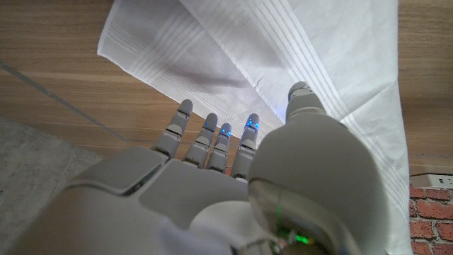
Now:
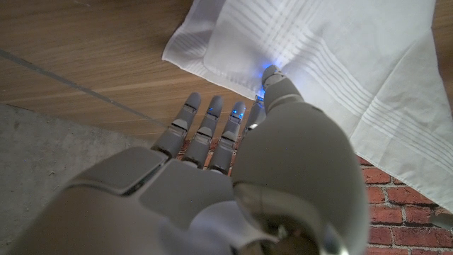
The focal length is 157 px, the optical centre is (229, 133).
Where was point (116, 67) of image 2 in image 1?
[50, 44]
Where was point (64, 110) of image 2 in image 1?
out of view
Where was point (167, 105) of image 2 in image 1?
[123, 112]
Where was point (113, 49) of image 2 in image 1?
[44, 17]
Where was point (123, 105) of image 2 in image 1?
[66, 102]
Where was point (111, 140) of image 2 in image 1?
[50, 147]
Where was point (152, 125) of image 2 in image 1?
[106, 136]
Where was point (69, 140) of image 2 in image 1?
out of view
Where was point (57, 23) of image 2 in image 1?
out of view
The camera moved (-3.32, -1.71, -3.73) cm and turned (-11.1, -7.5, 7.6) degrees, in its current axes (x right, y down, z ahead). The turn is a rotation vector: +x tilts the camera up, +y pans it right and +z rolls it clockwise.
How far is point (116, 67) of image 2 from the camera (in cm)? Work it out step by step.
Match in image 1: (50, 44)
Lens distortion: small, but non-square pixels can throw off triangulation
Depth by eye ≈ 22.8 cm
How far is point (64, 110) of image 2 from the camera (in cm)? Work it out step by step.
Match in image 1: out of view, so can't triangulate
Depth by eye ≈ 37.9 cm
